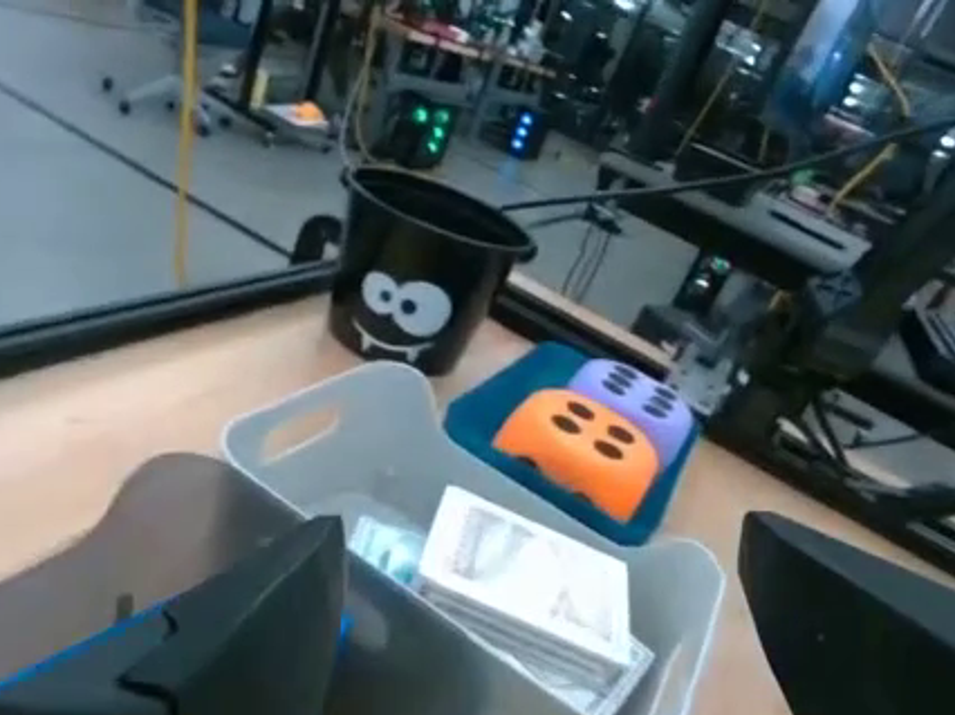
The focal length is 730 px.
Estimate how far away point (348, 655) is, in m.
0.256
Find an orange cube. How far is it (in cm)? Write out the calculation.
Location: (563, 433)
Edges: (517, 408), (648, 485)
Apparent size = √((648 − 517)² + (485 − 408)²) = 152 px
Actual size ≈ 7.8 cm
Distance from the camera = focal length × actual size ÷ apparent size = 730 × 7.8 ÷ 152 = 37.5 cm
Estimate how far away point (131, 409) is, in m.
0.397
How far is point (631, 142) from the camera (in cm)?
106.7
